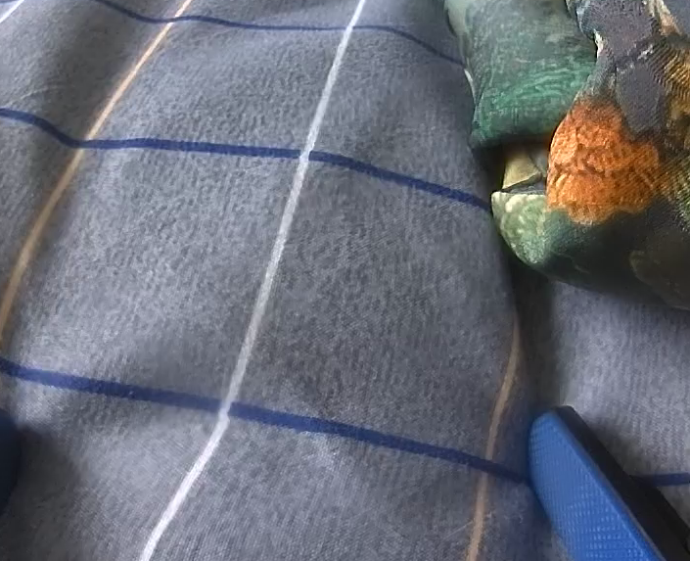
The spot at pixel 16,408 has a depth from the camera of 0.087 meters.
The spot at pixel 642,83 has a depth from the camera of 0.089 meters.
The spot at pixel 4,437 has a depth from the camera of 0.081 meters.
The spot at pixel 367,548 has a depth from the camera of 0.084 meters.
